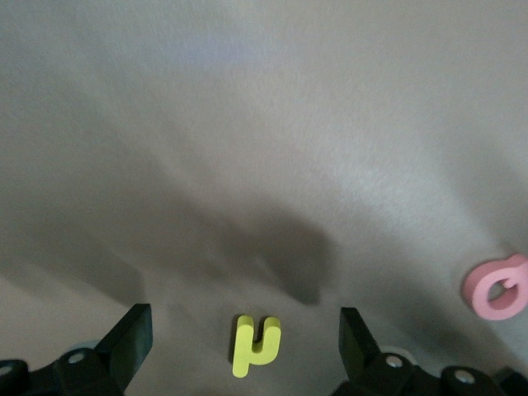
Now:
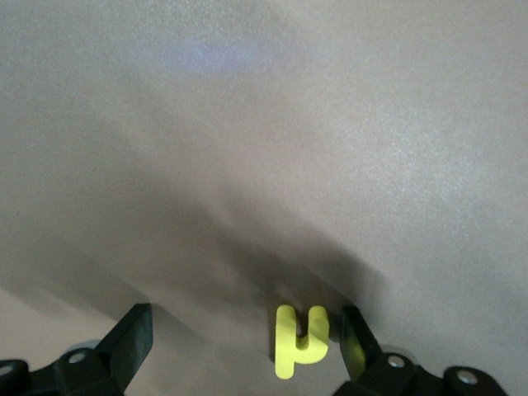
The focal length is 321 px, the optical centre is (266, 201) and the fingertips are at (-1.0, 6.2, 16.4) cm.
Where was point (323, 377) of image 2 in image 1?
[271, 377]
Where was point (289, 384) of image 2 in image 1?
[242, 381]
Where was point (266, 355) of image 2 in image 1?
[226, 356]
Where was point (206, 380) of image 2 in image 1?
[171, 376]
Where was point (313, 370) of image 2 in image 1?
[263, 371]
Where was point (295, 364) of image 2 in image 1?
[250, 364]
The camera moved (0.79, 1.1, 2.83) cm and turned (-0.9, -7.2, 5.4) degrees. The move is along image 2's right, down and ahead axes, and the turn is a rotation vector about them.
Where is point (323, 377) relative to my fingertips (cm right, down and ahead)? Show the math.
Match in image 1: (271, 377)
Lens distortion: small
Without the rotation = (271, 377) rotated by (0.9, 7.2, -5.4) degrees = (328, 370)
Parallax in y = 370 - 377 = -7 px, too small to triangulate
Depth by eye: about 15.0 cm
Right of the camera = (x - centre x) * depth / focal length = (323 - 266) * 15.0 / 321 = 2.7 cm
Down from the camera = (y - centre y) * depth / focal length = (377 - 201) * 15.0 / 321 = 8.2 cm
Offset = (right, down, depth) - fingertips = (2.7, 8.2, 15.0) - (-1.0, 6.2, 16.4) = (3.7, 2.0, -1.4) cm
Would the fingertips close on that exact spot? no
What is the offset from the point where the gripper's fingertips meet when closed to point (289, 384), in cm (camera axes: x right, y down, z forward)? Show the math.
Match in image 1: (242, 381)
Lens distortion: small
Without the rotation = (242, 381) rotated by (0.9, 7.2, -5.4) degrees = (299, 374)
Parallax in x = 299 - 289 = 10 px
Pixels from centre = 299 - 266 = 33 px
Depth = (focal length * move right - pixels from centre * move ahead) / parallax = (321 * 0.79 - 33 * 2.83) / 10 = (253.59 - 93.39) / 10 = 160.2 / 10 = 16.0 cm
Right of the camera = (x - centre x) * depth / focal length = (289 - 266) * 16.0 / 321 = 1.1 cm
Down from the camera = (y - centre y) * depth / focal length = (384 - 201) * 16.0 / 321 = 9.1 cm
Offset = (right, down, depth) - fingertips = (1.1, 9.1, 16.0) - (-1.0, 6.2, 16.4) = (2.1, 2.9, -0.4) cm
Would the fingertips close on that exact spot? no
